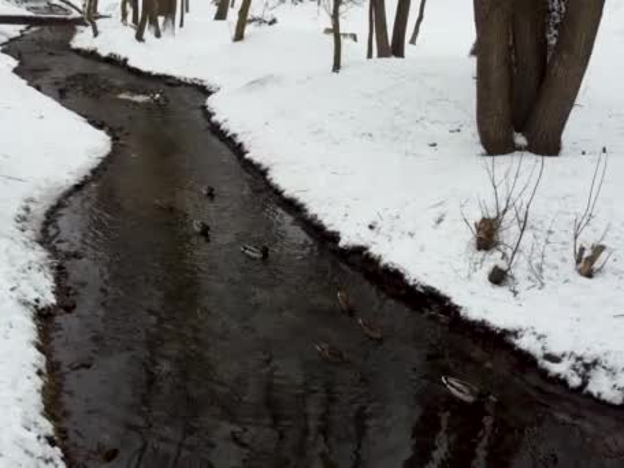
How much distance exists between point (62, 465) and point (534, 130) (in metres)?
10.0

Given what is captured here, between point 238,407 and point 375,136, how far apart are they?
8.94m

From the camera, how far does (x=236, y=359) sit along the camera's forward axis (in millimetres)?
7569

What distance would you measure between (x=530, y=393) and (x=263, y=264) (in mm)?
4734

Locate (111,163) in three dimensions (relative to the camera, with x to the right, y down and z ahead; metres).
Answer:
(-5.12, -1.80, 14.21)

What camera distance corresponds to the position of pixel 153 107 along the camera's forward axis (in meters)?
19.8

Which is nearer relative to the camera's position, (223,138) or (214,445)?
(214,445)

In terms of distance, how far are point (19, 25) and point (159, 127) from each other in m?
22.1

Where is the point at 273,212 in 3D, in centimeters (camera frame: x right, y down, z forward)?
(-85, -46, 1228)

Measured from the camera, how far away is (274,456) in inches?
240

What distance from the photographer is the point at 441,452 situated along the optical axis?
6432 millimetres

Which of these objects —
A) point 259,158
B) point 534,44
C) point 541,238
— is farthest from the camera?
point 259,158

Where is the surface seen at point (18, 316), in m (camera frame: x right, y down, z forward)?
(-3.89, 1.10, 7.29)

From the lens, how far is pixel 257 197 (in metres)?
13.0

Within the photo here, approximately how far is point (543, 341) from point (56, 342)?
258 inches

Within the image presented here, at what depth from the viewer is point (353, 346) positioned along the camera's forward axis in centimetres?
811

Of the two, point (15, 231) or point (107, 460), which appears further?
point (15, 231)

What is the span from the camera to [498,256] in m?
9.17

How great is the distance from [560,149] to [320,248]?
5.21 metres

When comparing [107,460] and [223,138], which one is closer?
[107,460]

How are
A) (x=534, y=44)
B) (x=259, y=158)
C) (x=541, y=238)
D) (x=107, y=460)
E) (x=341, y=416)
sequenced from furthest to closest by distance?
(x=259, y=158) → (x=534, y=44) → (x=541, y=238) → (x=341, y=416) → (x=107, y=460)

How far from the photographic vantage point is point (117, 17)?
38.4m

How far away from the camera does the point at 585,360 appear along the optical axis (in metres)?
7.60
